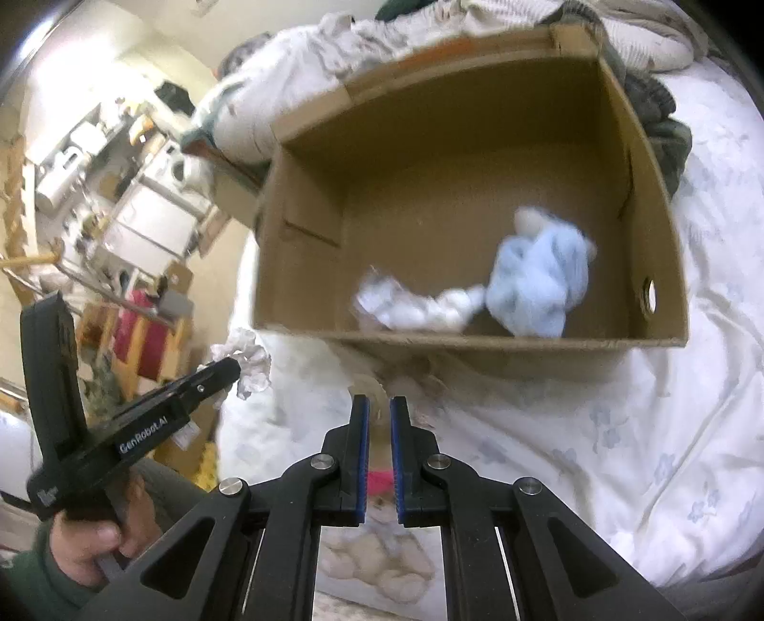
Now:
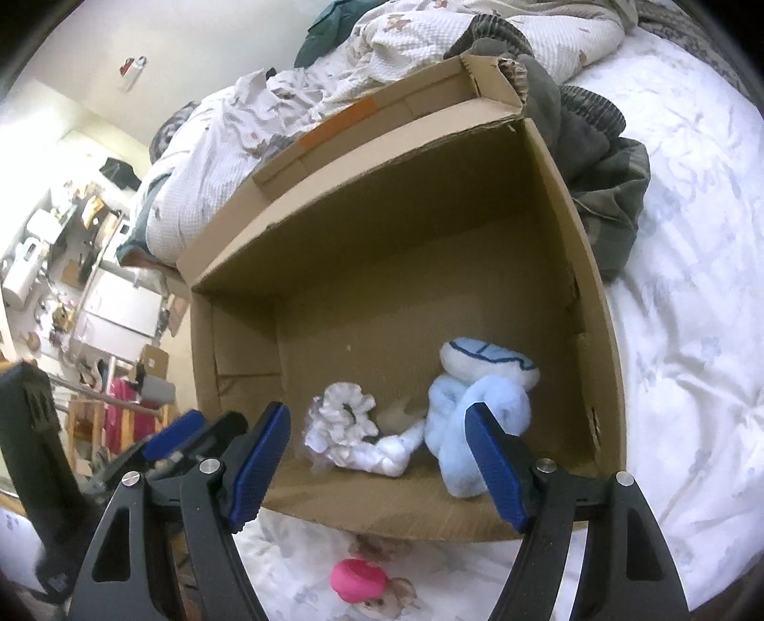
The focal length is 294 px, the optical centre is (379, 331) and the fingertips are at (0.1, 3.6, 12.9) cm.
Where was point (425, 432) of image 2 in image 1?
[488, 290]
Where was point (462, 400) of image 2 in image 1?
[531, 249]
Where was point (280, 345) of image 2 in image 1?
[346, 220]
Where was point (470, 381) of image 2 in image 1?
[539, 234]
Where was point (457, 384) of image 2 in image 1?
[525, 240]
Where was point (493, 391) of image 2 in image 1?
[563, 235]
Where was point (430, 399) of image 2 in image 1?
[497, 258]
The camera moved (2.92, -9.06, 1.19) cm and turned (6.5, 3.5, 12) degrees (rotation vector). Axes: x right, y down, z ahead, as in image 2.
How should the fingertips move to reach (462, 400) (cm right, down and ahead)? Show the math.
Same point in image 1: (531, 249)
Lens distortion: too large to triangulate
Depth ≈ 14.7 cm
Right of the camera ≈ 4.4 cm
Down from the camera ≈ 3.6 cm
Offset = (right, down, depth) - fingertips = (4.4, 3.6, 14.7) - (0.1, 3.6, 12.9) = (4.3, 0.0, 1.8) cm
Between the fingers? no
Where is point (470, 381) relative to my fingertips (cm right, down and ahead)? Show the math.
Same point in image 1: (539, 234)
Lens distortion: too large to triangulate
Depth ≈ 16.4 cm
Right of the camera ≈ 5.3 cm
Down from the camera ≈ 3.0 cm
Offset = (right, down, depth) - fingertips = (5.3, 3.0, 16.4) - (0.1, 3.6, 12.9) = (5.2, -0.6, 3.5) cm
Between the fingers? no
